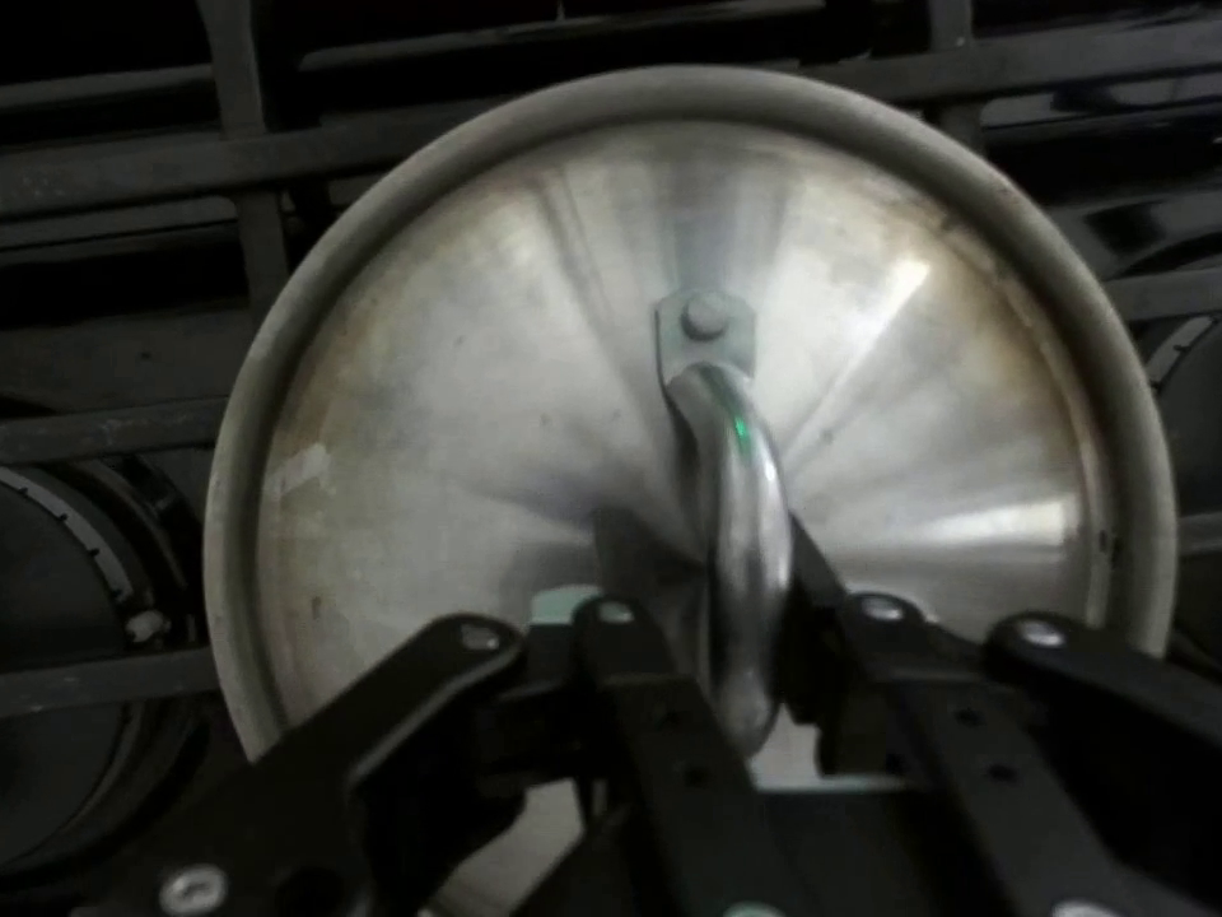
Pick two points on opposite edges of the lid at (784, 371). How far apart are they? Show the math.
True size ≈ 17.8 cm
Opposite edges: (222, 436), (1123, 332)
Size in the image = √((1123 − 222)² + (436 − 332)²) = 907 px
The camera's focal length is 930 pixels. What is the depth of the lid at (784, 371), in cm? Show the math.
Depth = focal length × true size ÷ size in the image = 930 × 17.8 ÷ 907 = 18.3 cm
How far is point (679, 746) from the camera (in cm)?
9.2
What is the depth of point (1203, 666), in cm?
23.6
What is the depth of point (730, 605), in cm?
14.1
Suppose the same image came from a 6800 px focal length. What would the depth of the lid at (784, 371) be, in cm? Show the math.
Depth = focal length × true size ÷ size in the image = 6800 × 17.8 ÷ 907 = 133.5 cm
